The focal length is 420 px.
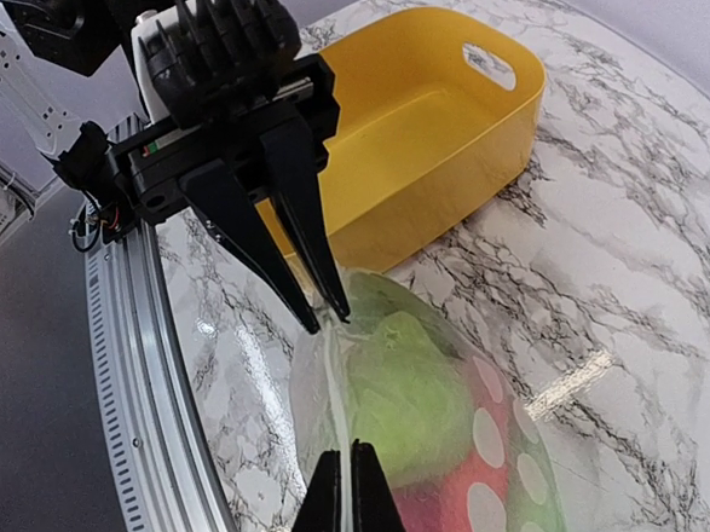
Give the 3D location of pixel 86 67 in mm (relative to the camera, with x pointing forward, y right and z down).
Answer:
(182, -150, -112)

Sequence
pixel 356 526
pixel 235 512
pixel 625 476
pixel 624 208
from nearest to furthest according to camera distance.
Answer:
pixel 356 526, pixel 625 476, pixel 235 512, pixel 624 208

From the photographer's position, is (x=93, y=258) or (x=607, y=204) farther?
(x=93, y=258)

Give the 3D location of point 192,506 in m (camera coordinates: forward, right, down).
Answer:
(0.336, -0.152, 0.232)

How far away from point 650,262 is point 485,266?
0.529 ft

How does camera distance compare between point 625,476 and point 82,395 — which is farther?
point 82,395

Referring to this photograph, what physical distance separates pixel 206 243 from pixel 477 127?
343 millimetres

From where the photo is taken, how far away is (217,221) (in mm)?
147

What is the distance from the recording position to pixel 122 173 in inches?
5.53

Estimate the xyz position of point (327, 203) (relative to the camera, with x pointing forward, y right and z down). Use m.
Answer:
(0.447, -0.030, -0.067)

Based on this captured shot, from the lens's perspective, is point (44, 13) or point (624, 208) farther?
point (624, 208)

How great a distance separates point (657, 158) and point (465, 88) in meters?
0.234

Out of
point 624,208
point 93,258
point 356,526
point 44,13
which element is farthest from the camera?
point 93,258

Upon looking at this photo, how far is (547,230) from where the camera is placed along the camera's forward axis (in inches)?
14.41

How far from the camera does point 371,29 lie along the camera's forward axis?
400 mm

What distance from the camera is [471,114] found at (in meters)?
0.447

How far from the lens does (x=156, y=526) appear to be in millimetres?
332

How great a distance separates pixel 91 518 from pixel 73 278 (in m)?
0.351

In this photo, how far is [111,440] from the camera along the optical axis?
389 mm

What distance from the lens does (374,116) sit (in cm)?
48.2

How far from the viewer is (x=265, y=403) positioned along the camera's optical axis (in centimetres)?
36.7

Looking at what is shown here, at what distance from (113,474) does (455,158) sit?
467mm

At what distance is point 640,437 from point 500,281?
18.6cm
